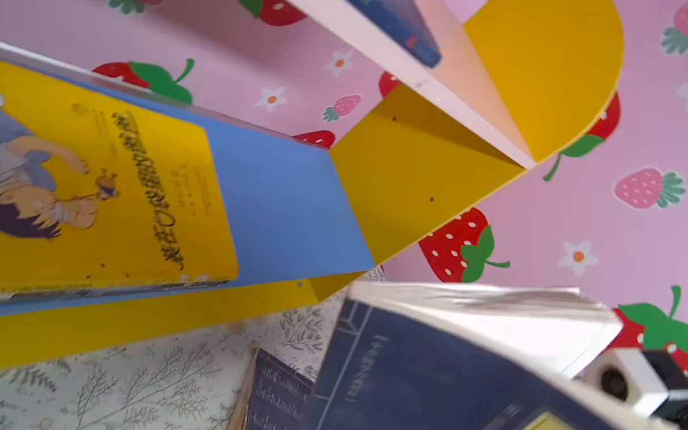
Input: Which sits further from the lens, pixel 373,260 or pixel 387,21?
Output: Pixel 373,260.
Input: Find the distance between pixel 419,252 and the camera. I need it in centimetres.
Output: Around 88.5 cm.
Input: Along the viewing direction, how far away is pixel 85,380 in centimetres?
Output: Around 38.1 cm.
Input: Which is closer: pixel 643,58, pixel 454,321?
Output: Pixel 454,321.
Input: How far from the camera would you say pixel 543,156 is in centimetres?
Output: Around 44.2 cm.
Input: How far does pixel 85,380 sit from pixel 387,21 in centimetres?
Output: Around 41.5 cm.
